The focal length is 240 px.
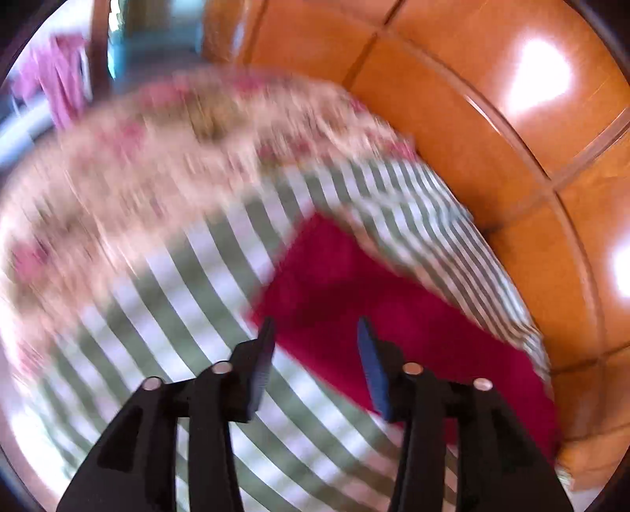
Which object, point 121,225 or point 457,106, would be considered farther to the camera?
point 457,106

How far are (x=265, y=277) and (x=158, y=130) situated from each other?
0.161 m

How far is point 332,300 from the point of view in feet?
0.530

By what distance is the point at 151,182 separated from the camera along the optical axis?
0.134 meters

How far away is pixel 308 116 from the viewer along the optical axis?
23.8 cm

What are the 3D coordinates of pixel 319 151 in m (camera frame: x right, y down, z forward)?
(0.005, -0.106, 0.213)

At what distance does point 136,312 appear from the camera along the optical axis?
10.4 centimetres

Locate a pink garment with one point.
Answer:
(59,79)

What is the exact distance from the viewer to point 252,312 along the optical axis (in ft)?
0.442

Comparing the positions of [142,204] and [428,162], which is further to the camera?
[428,162]

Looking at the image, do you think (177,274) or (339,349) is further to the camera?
(339,349)

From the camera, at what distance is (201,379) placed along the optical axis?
66 mm

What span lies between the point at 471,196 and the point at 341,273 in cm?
33.0

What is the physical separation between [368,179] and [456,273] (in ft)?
0.463

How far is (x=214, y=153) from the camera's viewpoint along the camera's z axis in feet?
0.543

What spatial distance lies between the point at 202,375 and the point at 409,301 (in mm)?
165

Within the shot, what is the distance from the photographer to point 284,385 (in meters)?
0.122

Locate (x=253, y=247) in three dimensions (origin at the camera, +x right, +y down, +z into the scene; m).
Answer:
(-0.038, -0.010, 0.150)
